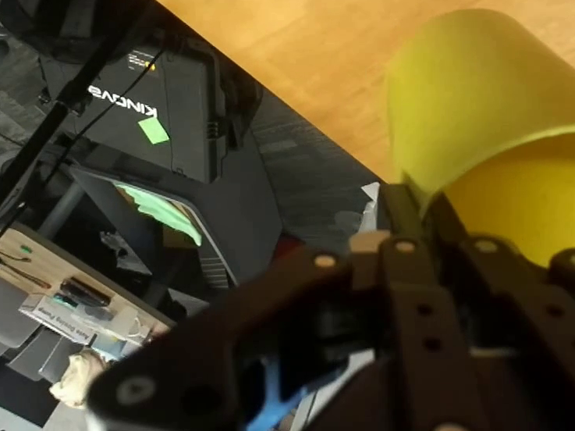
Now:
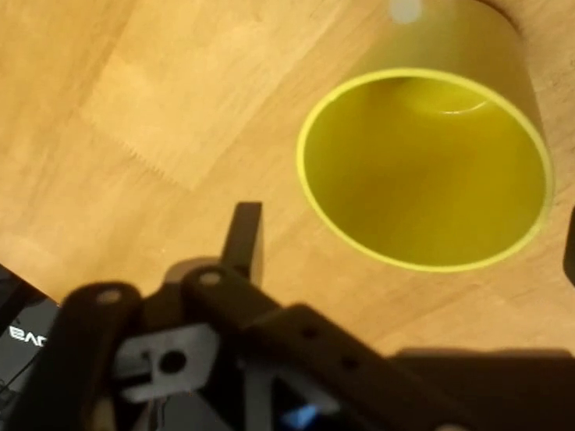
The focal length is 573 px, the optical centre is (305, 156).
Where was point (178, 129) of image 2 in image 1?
out of view
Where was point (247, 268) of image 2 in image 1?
on the gripper
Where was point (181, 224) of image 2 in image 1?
out of view
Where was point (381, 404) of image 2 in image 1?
on the gripper
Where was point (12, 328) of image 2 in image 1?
[90, 86]
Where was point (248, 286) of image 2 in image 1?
on the gripper
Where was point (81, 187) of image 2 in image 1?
out of view
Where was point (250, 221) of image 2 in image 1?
on the gripper
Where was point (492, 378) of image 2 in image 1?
on the gripper
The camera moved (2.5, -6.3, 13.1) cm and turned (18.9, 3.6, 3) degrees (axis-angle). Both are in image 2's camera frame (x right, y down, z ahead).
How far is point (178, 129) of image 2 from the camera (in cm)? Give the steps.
In image 1: out of view, so can't triangulate
Estimated depth ~ 31.4 cm
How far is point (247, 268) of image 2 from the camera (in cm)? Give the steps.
In image 1: it moves with the camera, so can't triangulate
Estimated depth ~ 12.4 cm
